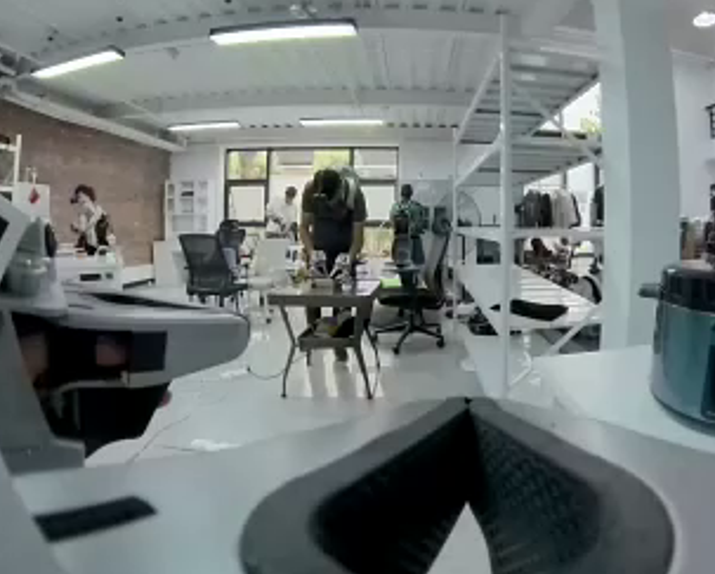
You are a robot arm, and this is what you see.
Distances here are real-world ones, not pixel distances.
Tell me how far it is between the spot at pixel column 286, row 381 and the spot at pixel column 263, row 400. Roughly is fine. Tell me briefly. That's roughly 0.3 metres.
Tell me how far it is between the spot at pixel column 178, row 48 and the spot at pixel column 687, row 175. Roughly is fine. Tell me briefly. That's roughly 8.3 metres.
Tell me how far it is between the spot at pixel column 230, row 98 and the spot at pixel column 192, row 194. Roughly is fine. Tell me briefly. That's roughly 1.9 metres.
